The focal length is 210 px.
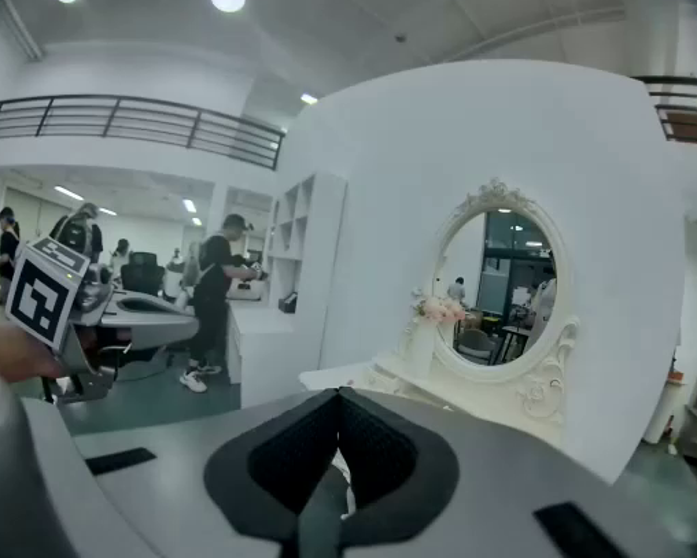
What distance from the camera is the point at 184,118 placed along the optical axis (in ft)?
7.380

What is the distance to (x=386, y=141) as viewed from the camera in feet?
3.682

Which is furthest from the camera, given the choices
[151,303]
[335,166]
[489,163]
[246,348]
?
[335,166]

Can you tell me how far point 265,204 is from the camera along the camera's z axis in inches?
132.02

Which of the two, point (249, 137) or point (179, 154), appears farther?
point (249, 137)

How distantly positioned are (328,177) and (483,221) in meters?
1.040

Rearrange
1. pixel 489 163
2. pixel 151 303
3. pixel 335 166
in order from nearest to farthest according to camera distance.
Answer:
pixel 151 303 < pixel 489 163 < pixel 335 166

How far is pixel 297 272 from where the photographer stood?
1.923 m

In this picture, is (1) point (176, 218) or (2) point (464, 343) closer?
(2) point (464, 343)

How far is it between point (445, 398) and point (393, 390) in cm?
18.8

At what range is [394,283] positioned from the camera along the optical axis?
3.292 ft

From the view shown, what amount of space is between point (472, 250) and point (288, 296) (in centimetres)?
157.0

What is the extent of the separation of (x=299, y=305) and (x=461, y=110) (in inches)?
55.22

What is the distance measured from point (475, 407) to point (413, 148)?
1153mm

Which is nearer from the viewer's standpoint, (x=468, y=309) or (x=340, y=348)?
(x=468, y=309)

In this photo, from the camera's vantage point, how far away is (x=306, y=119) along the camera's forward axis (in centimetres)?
234.0

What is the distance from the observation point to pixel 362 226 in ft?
4.057

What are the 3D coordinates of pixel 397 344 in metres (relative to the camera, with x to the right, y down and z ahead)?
(0.234, 0.313, 0.949)

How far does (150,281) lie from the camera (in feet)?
5.532

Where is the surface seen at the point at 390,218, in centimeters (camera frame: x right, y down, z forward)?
(22.1, -31.7, 106.2)

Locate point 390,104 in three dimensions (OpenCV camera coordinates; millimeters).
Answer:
(278, -1123, 1109)

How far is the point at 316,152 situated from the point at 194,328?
220.3 centimetres

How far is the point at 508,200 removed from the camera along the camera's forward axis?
1.897ft
